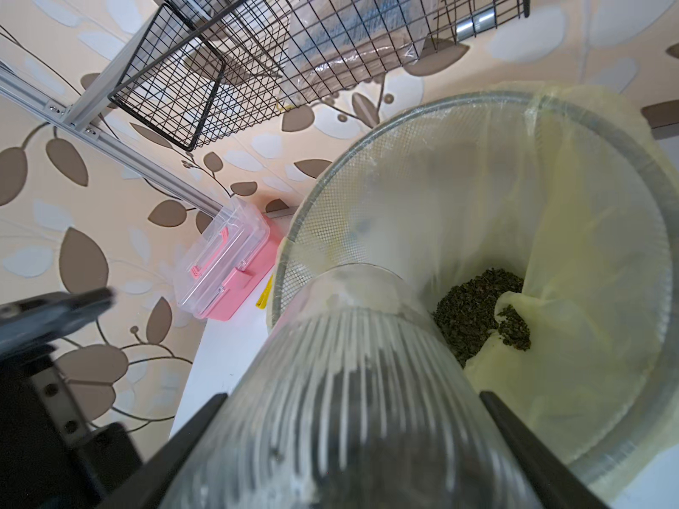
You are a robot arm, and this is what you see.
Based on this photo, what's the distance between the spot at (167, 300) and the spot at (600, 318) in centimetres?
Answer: 92.5 centimeters
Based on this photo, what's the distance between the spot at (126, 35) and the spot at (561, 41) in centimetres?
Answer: 60.2 centimeters
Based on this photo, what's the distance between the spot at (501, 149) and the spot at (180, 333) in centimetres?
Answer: 91.3 centimeters
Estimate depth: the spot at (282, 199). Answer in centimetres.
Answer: 78.3 centimeters
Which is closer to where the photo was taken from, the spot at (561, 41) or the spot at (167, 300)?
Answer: the spot at (561, 41)
